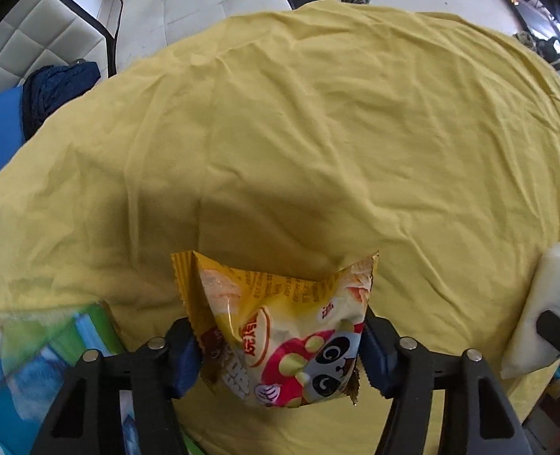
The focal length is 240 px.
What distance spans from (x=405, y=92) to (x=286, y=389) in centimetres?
14.5

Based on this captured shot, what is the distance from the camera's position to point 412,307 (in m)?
0.101

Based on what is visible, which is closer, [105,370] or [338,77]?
[105,370]

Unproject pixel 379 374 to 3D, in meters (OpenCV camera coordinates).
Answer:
(0.034, 0.050, 0.065)

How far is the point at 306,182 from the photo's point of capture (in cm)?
10.1

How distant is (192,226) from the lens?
10.5cm

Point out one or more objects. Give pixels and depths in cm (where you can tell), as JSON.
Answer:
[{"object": "blue-green printed box", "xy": [34, 354]}, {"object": "panda", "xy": [279, 330], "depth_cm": 7.6}, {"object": "yellow tablecloth", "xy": [319, 140], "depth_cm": 9.9}]

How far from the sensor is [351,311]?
0.249ft

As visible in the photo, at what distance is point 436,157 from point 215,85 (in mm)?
114

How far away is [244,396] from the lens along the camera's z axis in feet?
0.260

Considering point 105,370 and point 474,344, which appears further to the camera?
point 474,344

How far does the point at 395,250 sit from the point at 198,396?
137 millimetres

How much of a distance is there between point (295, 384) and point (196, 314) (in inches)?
1.79

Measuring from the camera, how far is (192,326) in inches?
3.12

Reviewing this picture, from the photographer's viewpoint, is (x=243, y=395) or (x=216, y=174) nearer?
(x=243, y=395)

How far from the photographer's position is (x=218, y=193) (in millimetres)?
102

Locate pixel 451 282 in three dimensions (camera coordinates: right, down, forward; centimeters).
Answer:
(8.7, 2.7, 9.7)

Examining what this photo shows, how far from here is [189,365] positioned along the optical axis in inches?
2.76
